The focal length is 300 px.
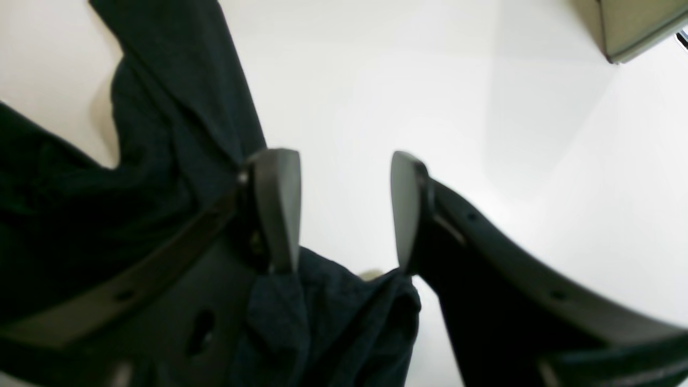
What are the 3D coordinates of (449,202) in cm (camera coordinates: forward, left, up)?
(8.3, -2.9, -0.3)

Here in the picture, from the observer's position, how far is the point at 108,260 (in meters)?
0.166

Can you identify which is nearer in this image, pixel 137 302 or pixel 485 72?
pixel 137 302

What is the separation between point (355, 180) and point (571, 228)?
218 millimetres

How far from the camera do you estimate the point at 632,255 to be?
294mm

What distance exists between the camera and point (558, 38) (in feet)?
1.138

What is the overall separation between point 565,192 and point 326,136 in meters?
0.243

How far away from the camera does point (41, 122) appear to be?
0.586ft

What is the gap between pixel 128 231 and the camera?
0.566 feet

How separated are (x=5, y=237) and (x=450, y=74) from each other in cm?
34.1

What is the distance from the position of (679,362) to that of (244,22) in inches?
11.14

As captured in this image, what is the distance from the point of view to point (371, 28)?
269 mm

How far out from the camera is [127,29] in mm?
204

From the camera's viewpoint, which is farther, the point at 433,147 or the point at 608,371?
the point at 433,147

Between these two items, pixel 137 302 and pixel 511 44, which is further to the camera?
pixel 511 44

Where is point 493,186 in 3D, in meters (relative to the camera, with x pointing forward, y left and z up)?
(0.265, -0.134, 0.006)

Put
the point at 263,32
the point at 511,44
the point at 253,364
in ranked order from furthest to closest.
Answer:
the point at 511,44, the point at 263,32, the point at 253,364

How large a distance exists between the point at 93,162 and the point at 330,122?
157 millimetres

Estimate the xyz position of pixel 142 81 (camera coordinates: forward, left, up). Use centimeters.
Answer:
(19.8, 13.7, 7.6)

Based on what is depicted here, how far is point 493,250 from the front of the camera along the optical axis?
67mm

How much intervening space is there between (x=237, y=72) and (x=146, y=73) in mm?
60

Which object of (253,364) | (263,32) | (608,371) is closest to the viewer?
(608,371)

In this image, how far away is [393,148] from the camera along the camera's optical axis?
245 mm
